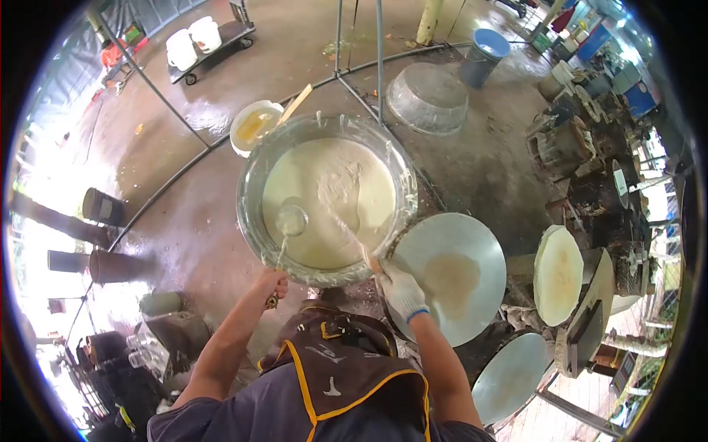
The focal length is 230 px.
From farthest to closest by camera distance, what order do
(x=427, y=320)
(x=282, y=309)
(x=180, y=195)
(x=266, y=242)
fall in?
(x=180, y=195), (x=282, y=309), (x=266, y=242), (x=427, y=320)

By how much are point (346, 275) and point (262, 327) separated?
102.0cm

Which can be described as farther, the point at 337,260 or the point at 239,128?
the point at 239,128

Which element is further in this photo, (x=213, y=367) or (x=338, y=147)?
(x=338, y=147)

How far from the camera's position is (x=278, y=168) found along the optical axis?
2.554ft

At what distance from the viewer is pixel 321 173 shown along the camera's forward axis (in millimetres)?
779

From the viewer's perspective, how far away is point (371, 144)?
2.521ft

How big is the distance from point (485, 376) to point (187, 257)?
1.853 metres

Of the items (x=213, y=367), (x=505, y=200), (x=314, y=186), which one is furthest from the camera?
(x=505, y=200)

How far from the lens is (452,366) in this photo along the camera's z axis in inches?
13.20

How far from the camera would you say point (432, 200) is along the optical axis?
1490 mm

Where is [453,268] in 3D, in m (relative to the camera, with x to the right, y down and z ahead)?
(0.270, 0.122, 0.576)

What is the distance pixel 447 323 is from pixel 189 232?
5.561ft

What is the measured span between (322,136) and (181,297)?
5.049ft

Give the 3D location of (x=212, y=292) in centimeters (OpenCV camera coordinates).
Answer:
(-100.5, 47.7, 130.9)

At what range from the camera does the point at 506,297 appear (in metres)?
0.946

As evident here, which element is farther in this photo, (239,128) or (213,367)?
(239,128)

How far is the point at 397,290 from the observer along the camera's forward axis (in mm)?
457

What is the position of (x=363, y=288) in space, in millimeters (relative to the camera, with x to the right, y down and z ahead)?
(48, 392, 1361)

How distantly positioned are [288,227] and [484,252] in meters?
0.596

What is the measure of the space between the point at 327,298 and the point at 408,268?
78.3cm

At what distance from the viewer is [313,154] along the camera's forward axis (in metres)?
0.785

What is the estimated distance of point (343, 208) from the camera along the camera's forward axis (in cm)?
75.7
